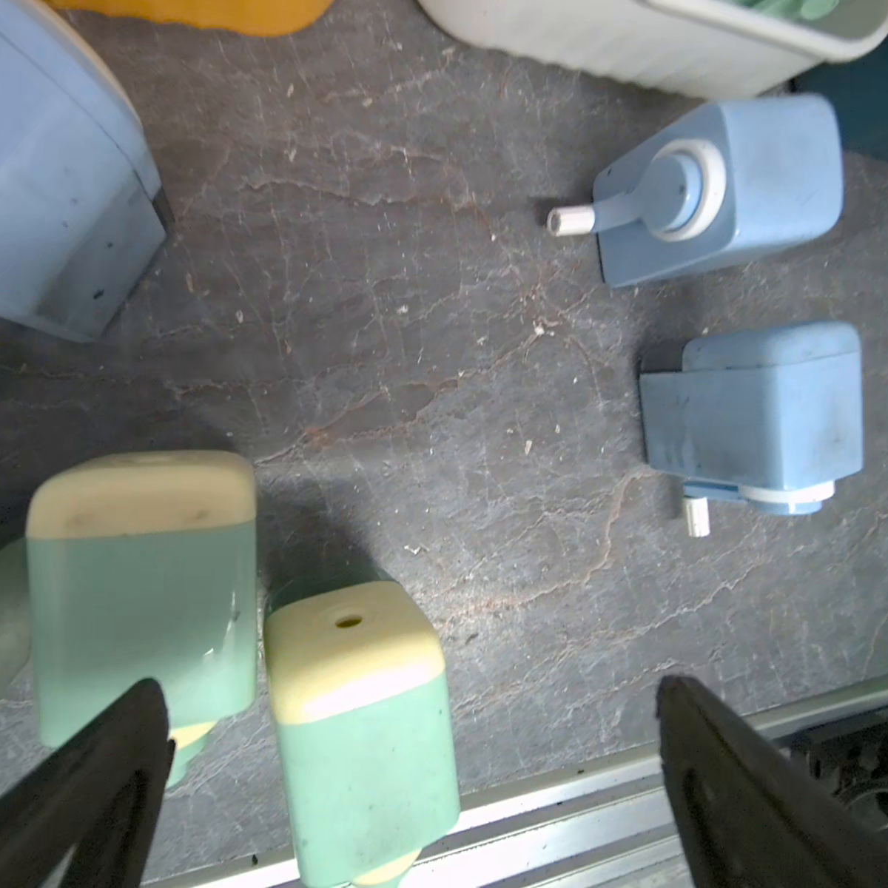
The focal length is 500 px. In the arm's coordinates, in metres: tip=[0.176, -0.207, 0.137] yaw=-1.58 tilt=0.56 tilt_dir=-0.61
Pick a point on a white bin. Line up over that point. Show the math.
White bin: at (693, 47)
Where the gripper would land: (307, 550)
Offset right in the image ≈ 0.161 m
Offset up in the image ≈ 0.205 m
Image right, in the arm's axes = (cos(yaw), sin(yaw)) = (cos(-1.58), sin(-1.58)) = (-0.009, -1.000)
Image up, in the arm's axes = (-sin(yaw), cos(yaw)) = (1.000, -0.009)
Move = offset right × image right + offset up × image up = 0.161 × (-0.009, -1.000) + 0.205 × (1.000, -0.009) = (0.204, -0.163) m
Goal = tip + move = (0.176, -0.207) + (0.204, -0.163) = (0.380, -0.370) m
Distance to move = √(0.204² + (-0.163)²) = 0.261 m
Lined up before moving (within 0.02 m)? 0.261 ≥ 0.02, so no
